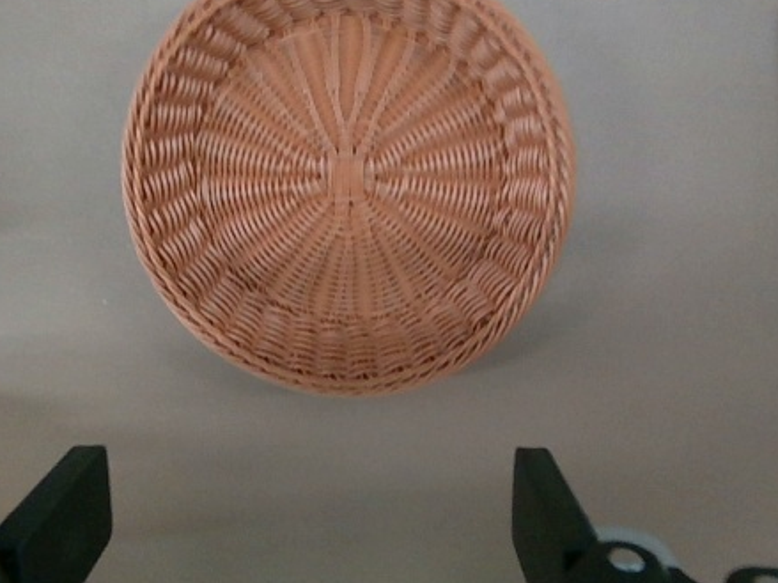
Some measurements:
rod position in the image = Not visible
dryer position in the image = Not in view
